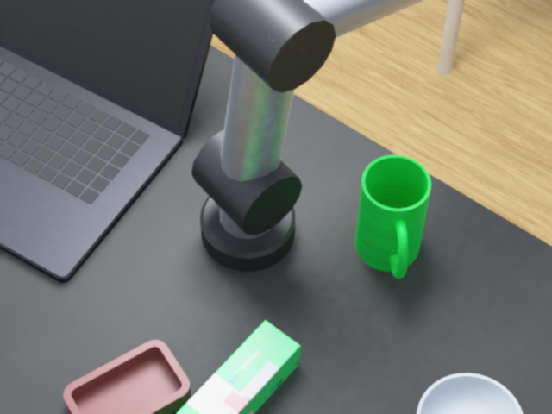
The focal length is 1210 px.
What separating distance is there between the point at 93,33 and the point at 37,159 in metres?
0.16

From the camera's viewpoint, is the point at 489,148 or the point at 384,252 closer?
the point at 384,252

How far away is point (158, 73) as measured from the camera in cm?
134.6

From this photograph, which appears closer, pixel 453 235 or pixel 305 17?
pixel 305 17

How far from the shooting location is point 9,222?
129.6 cm

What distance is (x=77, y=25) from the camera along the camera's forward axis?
1.38 metres

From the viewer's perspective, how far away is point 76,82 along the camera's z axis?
4.602 feet

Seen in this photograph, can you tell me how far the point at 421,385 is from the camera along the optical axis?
1202mm

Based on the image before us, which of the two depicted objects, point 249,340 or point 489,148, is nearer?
point 249,340

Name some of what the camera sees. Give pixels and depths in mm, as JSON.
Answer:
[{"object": "mug", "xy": [392, 224], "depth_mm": 1203}]

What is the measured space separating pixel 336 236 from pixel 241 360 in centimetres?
19.9

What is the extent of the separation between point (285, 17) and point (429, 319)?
0.38 metres

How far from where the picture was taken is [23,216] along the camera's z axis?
1.30 m

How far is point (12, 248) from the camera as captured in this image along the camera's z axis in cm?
127.7

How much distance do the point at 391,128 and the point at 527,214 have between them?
11.84 inches

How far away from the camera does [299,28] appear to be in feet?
3.34

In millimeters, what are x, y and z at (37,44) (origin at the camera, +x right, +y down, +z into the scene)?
(-277, -189, 1410)

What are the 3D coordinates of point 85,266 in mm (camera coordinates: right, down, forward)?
(-201, 62, 1279)
